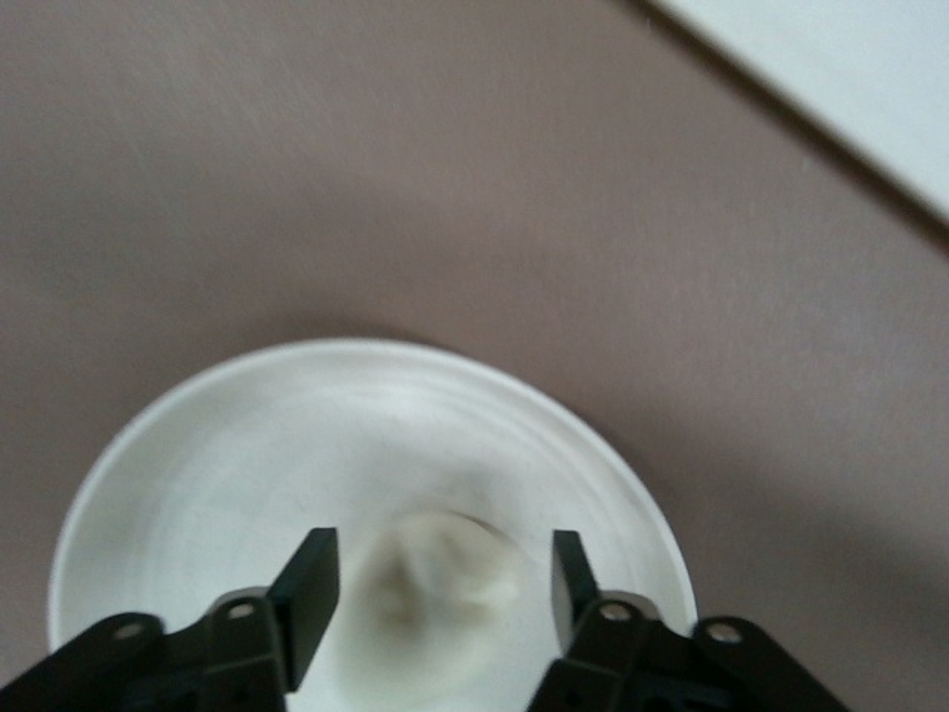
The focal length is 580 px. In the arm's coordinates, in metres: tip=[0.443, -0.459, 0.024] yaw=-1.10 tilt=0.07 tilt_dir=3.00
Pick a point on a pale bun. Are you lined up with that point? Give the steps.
Pale bun: pixel (438, 570)
Where the gripper would land: (451, 538)
Gap right in the image: about -0.005 m
Gap up in the image: about -0.012 m
Image right, in the arm's axes = (cos(yaw), sin(yaw)) = (cos(-1.10), sin(-1.10)) = (0.454, -0.891)
Image up, in the arm's axes = (-sin(yaw), cos(yaw)) = (0.891, 0.454)
Move = gap right * image right + gap up * image up = -0.005 * (0.454, -0.891) + (-0.012) * (0.891, 0.454) = (-0.013, -0.001) m
Goal = tip + move = (0.443, -0.459) + (-0.013, -0.001) = (0.430, -0.460) m
Distance to move = sqrt((-0.013)^2 + (-0.001)^2) = 0.013 m
Lined up (within 0.02 m)? 0.013 < 0.02, so yes
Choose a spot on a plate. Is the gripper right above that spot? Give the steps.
Plate: pixel (224, 447)
Where the gripper would land: (451, 538)
Gap right in the image: about -0.069 m
Gap up in the image: about 0.034 m
Image right, in the arm's axes = (cos(yaw), sin(yaw)) = (cos(-1.10), sin(-1.10)) = (0.454, -0.891)
Image up, in the arm's axes = (-sin(yaw), cos(yaw)) = (0.891, 0.454)
Move = gap right * image right + gap up * image up = -0.069 * (0.454, -0.891) + 0.034 * (0.891, 0.454) = (-0.001, 0.077) m
Goal = tip + move = (0.443, -0.459) + (-0.001, 0.077) = (0.442, -0.382) m
Distance to move = sqrt((-0.001)^2 + 0.077^2) = 0.077 m
Lined up (within 0.02 m)? 0.077 >= 0.02, so no
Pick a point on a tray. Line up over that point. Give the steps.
Tray: pixel (845, 76)
Where the gripper would land: (451, 538)
Gap right in the image: about 0.115 m
Gap up in the image: about 0.140 m
Image right, in the arm's axes = (cos(yaw), sin(yaw)) = (cos(-1.10), sin(-1.10)) = (0.454, -0.891)
Image up, in the arm's axes = (-sin(yaw), cos(yaw)) = (0.891, 0.454)
Move = gap right * image right + gap up * image up = 0.115 * (0.454, -0.891) + 0.140 * (0.891, 0.454) = (0.177, -0.039) m
Goal = tip + move = (0.443, -0.459) + (0.177, -0.039) = (0.620, -0.498) m
Distance to move = sqrt(0.177^2 + (-0.039)^2) = 0.181 m
Lined up before the move (within 0.02 m)? 0.181 >= 0.02, so no
